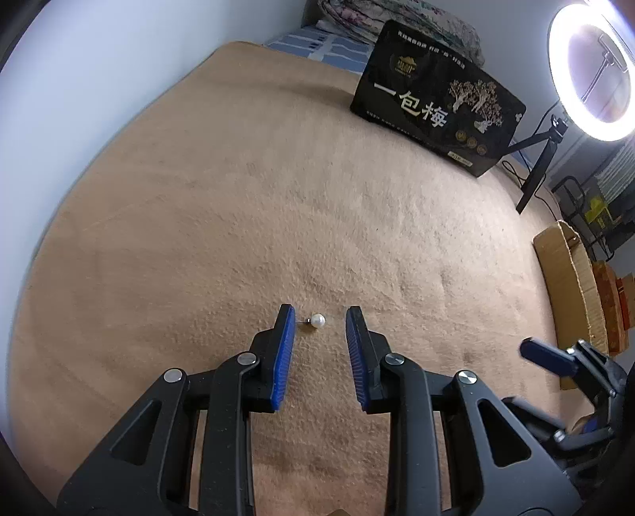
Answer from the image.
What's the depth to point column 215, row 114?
Close to 8.7 in.

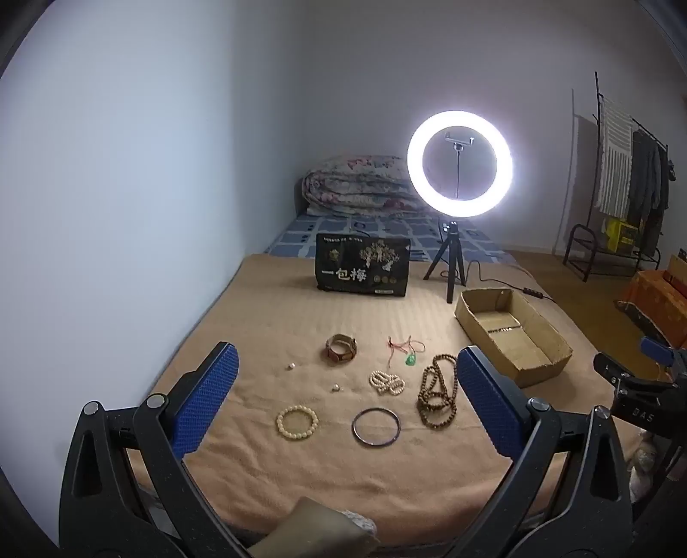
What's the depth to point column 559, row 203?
Close to 66.0 in.

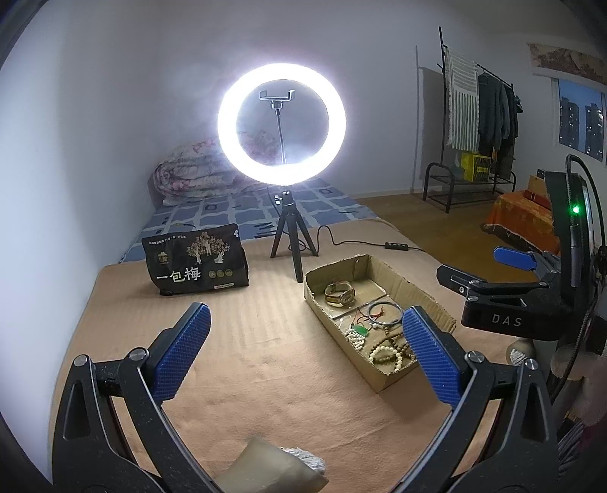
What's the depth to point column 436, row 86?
Close to 67.6 in.

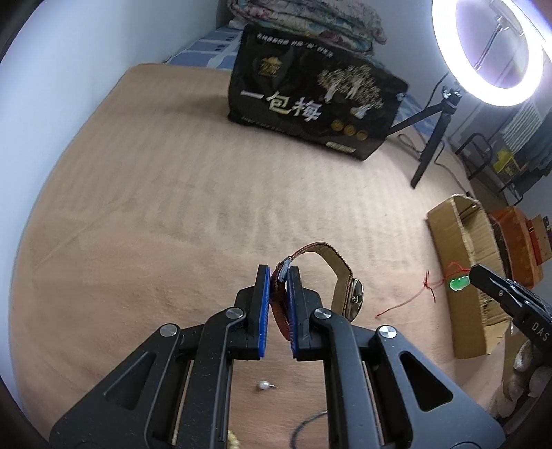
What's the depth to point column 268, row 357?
Close to 6.1 in.

